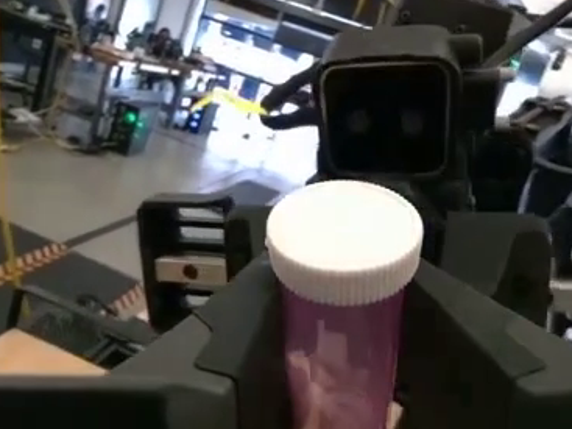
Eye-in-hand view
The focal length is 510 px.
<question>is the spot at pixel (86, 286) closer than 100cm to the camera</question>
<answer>No</answer>
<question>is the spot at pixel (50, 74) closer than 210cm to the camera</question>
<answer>No</answer>
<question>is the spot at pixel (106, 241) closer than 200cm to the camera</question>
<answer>No</answer>
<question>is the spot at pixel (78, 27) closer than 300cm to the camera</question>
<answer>No</answer>
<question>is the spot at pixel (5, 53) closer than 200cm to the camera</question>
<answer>No</answer>
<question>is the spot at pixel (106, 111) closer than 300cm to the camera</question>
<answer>No</answer>
